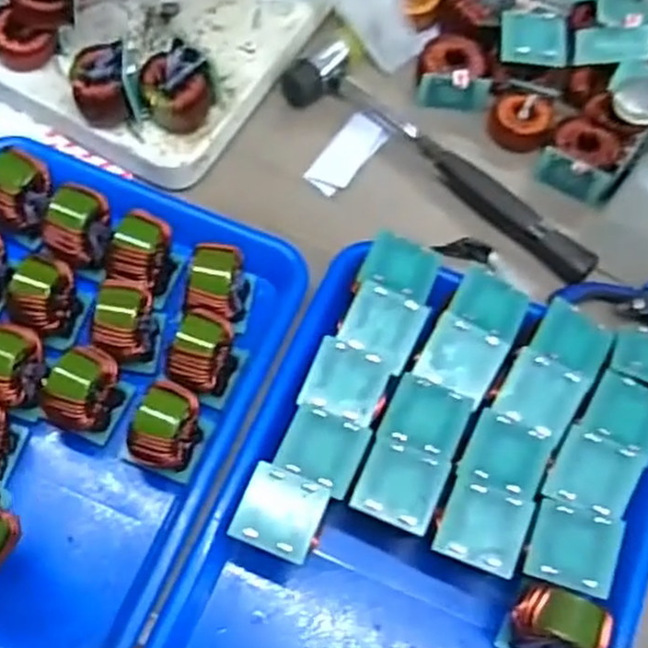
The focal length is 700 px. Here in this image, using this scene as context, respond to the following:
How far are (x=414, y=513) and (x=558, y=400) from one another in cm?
11.5

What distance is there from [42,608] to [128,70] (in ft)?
1.15

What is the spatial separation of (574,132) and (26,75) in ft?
1.33

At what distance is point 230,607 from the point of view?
0.39 m

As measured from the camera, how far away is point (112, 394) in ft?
1.44

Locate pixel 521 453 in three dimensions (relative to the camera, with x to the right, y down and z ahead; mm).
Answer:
(114, 78, 417)

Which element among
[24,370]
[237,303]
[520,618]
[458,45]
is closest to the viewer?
[520,618]

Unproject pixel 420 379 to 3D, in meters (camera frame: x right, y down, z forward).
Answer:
(0.057, 0.037, 0.434)

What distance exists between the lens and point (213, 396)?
1.474ft

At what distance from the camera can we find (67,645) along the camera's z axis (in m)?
0.37

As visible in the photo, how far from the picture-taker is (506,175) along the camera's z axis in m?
0.61

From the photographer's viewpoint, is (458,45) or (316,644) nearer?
(316,644)

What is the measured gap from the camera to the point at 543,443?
423 mm

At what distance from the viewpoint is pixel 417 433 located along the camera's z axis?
41.3 cm

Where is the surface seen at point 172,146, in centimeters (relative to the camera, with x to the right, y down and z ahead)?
(-11.0, -12.0, 52.7)

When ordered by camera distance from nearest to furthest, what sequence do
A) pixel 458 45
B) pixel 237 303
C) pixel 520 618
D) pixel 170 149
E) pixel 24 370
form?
pixel 520 618, pixel 24 370, pixel 237 303, pixel 170 149, pixel 458 45

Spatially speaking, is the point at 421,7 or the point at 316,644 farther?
the point at 421,7

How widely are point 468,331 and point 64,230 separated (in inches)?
10.27

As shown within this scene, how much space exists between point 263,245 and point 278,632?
255mm

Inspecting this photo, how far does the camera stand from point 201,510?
1.297ft

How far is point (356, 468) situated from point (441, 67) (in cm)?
33.9

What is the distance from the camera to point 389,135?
0.58m

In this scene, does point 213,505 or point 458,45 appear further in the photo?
point 458,45
